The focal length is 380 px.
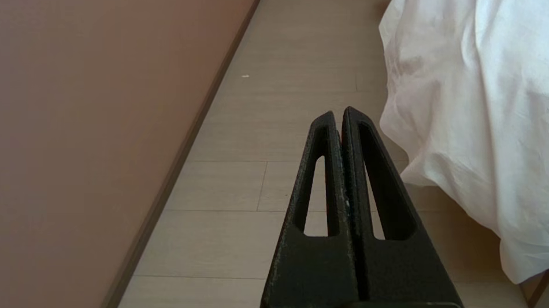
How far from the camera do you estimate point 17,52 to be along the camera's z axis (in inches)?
24.58

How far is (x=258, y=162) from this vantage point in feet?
3.924

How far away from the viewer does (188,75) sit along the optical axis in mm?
1293

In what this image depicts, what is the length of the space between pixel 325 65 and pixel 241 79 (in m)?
0.374

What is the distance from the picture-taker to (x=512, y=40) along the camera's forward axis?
0.362 metres

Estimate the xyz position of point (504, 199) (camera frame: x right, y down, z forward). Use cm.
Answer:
(24.2, 4.8, 37.5)

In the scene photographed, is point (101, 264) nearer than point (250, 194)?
Yes

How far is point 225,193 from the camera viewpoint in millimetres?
1110

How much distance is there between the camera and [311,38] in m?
1.872

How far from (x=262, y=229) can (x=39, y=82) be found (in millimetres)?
587

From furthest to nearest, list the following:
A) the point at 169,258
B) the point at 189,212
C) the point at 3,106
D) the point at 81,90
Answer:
the point at 189,212, the point at 169,258, the point at 81,90, the point at 3,106

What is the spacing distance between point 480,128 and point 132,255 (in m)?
0.838

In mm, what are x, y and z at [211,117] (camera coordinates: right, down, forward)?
(-231, -134, 1415)

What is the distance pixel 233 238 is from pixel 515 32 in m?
0.792

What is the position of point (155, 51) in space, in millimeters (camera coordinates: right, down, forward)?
(-331, -289, 1069)

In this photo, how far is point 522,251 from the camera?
0.399 meters

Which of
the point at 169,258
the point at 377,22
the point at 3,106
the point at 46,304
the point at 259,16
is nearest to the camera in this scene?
the point at 3,106

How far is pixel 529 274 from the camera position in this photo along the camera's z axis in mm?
431

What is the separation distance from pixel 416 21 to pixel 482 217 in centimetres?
30.4

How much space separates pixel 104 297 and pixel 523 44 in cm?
89.9

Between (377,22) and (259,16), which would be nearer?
(377,22)

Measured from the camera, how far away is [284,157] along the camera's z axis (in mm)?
1195

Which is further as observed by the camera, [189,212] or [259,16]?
[259,16]
